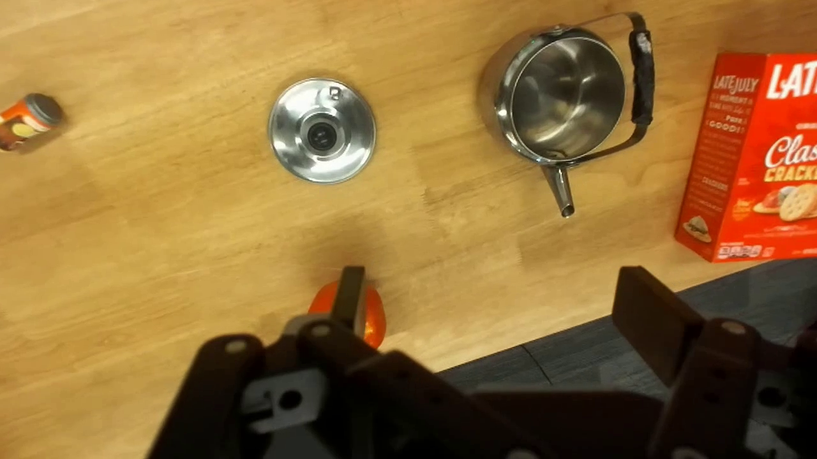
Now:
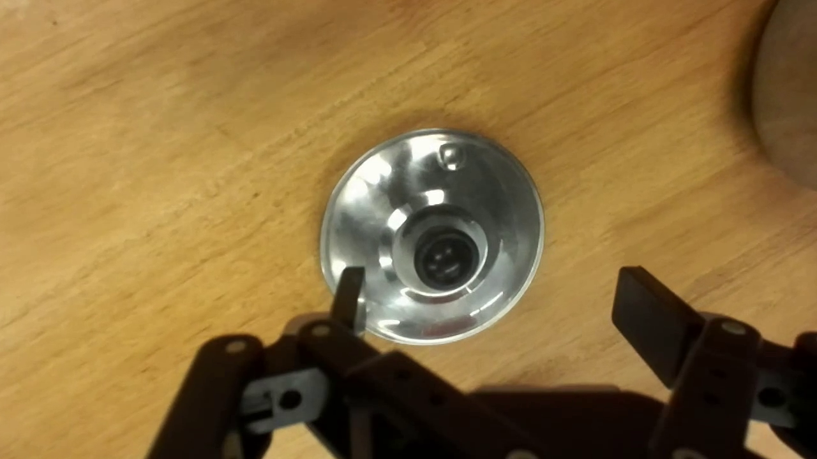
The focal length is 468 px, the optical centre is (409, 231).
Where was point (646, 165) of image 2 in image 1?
[432, 120]
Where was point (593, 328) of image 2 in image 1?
[399, 197]
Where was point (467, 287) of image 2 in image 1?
[333, 156]
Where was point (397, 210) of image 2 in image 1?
[305, 111]
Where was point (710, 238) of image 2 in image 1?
[462, 164]
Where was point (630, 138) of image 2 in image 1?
[425, 104]
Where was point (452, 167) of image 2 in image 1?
[335, 97]
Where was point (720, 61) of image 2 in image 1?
[470, 78]
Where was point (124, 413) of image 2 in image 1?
[160, 184]
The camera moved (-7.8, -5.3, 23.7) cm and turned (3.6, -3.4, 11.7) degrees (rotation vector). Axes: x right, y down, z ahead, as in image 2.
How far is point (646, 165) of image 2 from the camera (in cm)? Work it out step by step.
In image 1: (432, 120)
Lens distortion: small
Without the rotation = (432, 120) rotated by (-3.6, 3.4, -11.7) degrees = (439, 145)
Disparity in x = 439 − 646 = -207 px
Pixels from centre = 439 − 409 = 30 px
Depth = (focal length × move right − pixels from centre × move ahead) / disparity = (468 × (-7.8) − 30 × 23.7) / (-207) = (-3650.4 − 711) / (-207) = -4361.4 / (-207) = 21.1 cm
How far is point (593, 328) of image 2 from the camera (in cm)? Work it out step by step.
In image 1: (399, 197)
Lens distortion: small
Without the rotation = (399, 197) rotated by (-3.6, 3.4, -11.7) degrees = (423, 226)
Disparity in x = 423 − 593 = -170 px
Pixels from centre = 423 − 409 = 14 px
Depth = (focal length × move right − pixels from centre × move ahead) / disparity = (468 × (-7.8) − 14 × 23.7) / (-170) = (-3650.4 − 331.8) / (-170) = -3982.2 / (-170) = 23.4 cm
